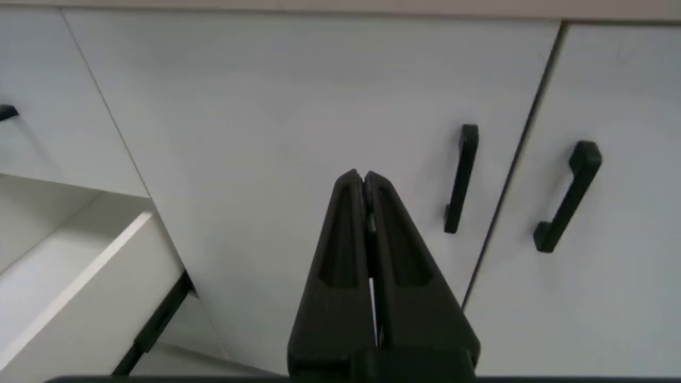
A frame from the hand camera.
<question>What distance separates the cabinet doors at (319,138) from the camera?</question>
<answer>314 millimetres</answer>
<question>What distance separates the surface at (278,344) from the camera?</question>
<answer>608 millimetres</answer>
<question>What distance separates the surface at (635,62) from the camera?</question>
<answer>222 millimetres</answer>
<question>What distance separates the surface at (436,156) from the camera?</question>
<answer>298 millimetres</answer>
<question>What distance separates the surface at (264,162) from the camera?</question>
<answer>347 millimetres</answer>
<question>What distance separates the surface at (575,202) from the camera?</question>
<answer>265 millimetres</answer>
